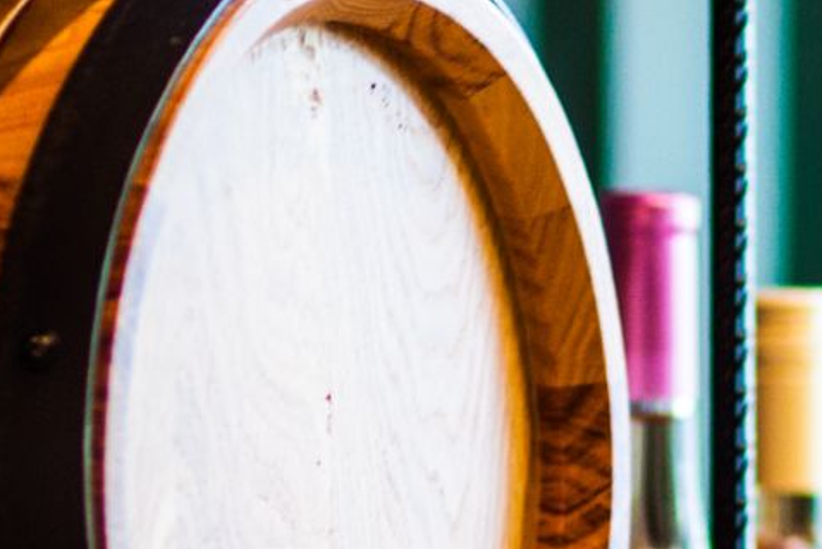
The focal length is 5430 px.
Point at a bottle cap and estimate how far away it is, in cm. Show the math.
Pixel: (657, 291)
Opposite edges: (649, 195), (668, 405)
Size in the image = √((668 - 649)² + (405 - 195)²) = 211 px
Physical size ≈ 6.1 cm
Distance = focal length × physical size / size in the image = 5430 × 6.1 / 211 = 157.0 cm
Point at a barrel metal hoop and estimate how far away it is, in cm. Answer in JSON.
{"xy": [59, 462], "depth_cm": 131.4}
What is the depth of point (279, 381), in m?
1.378
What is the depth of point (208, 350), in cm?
135.8
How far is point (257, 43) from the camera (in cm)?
136.4
